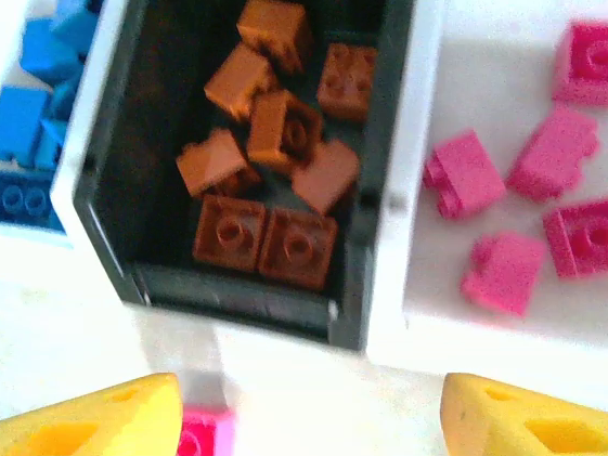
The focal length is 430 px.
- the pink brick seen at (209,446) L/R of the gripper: left
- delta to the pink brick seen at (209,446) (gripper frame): left 4.6 cm; down 10.2 cm; forward 6.5 cm
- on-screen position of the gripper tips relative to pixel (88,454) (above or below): above
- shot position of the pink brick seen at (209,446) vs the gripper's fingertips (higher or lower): lower
